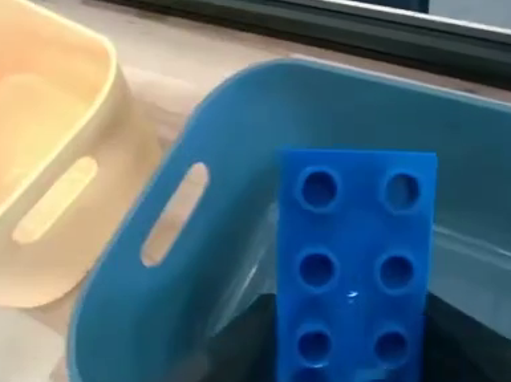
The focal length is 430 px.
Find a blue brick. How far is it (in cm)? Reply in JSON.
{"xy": [357, 195], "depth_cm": 8.5}
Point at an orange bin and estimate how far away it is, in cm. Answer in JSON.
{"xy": [15, 154], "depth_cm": 29.7}
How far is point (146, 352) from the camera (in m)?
0.180
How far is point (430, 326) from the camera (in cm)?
8.7
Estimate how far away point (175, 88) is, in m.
0.299
